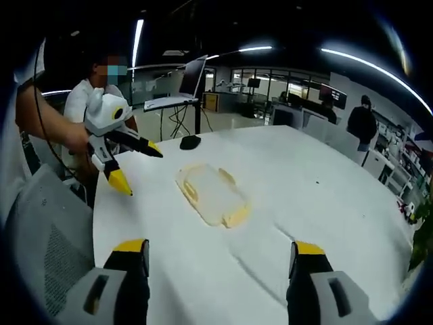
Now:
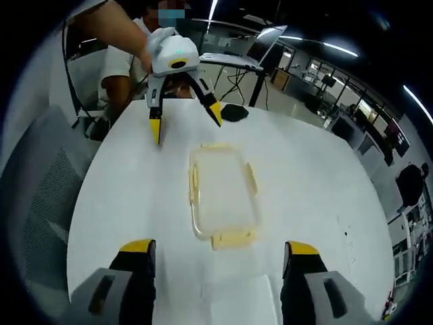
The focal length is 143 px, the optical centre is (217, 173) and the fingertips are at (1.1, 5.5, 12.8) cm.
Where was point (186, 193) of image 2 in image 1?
[187, 203]
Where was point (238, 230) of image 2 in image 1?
[238, 209]
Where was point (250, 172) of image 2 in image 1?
[224, 172]
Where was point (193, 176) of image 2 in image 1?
[188, 188]
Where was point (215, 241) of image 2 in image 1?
[227, 221]
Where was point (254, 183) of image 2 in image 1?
[231, 178]
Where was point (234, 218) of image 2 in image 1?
[229, 203]
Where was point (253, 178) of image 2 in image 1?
[228, 175]
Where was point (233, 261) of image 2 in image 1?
[246, 228]
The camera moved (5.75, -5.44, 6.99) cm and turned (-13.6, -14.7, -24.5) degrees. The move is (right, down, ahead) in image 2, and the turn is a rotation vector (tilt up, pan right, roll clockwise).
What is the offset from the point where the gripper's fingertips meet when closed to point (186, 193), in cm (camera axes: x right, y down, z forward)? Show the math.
Match in image 1: (187, 203)
Lens distortion: small
Without the rotation = (187, 203) rotated by (13.6, 14.7, 24.5) degrees = (221, 162)
Shift in x = 221 - 186 = 35 px
Pixels from centre = 221 - 217 = 4 px
Depth = (focal length × move right - pixels from centre × move ahead) / shift = (143 × 5.75 - 4 × 6.99) / 35 = (822.25 - 27.96) / 35 = 794.29 / 35 = 22.7 cm
Right of the camera ≈ -5.1 cm
Down from the camera ≈ 3.2 cm
Offset = (right, down, depth) - fingertips = (-5.1, 3.2, 22.7) - (1.1, 5.5, 12.8) = (-6.2, -2.3, 9.9) cm
Between the fingers? no
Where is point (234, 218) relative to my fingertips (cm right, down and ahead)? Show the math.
Match in image 1: (229, 203)
Lens distortion: small
Without the rotation = (229, 203) rotated by (13.6, 14.7, 24.5) degrees = (259, 180)
Shift in y = 180 - 218 = -38 px
Pixels from centre = 180 - 173 = 7 px
Depth = (focal length × move down - pixels from centre × move ahead) / shift = (143 × (-5.44) - 7 × 6.99) / (-38) = (-777.92 - 48.93) / (-38) = -826.85 / (-38) = 21.8 cm
Right of the camera ≈ 2.7 cm
Down from the camera ≈ 7.1 cm
Offset = (right, down, depth) - fingertips = (2.7, 7.1, 21.8) - (1.1, 5.5, 12.8) = (1.6, 1.6, 9.0) cm
Between the fingers? no
